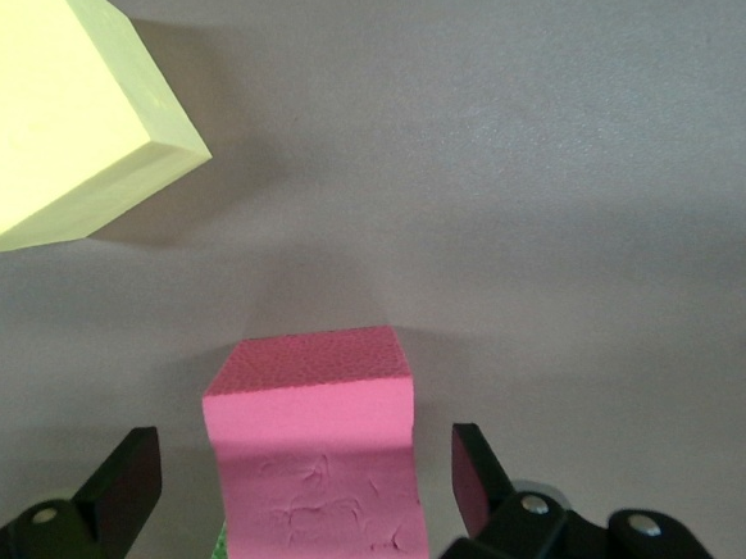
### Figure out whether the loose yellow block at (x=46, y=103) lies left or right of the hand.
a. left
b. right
a. left

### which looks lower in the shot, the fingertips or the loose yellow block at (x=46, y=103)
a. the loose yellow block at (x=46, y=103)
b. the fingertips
b. the fingertips

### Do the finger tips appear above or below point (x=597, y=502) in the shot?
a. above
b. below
a. above

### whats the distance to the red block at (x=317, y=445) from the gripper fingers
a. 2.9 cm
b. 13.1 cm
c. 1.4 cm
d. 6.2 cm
a. 2.9 cm

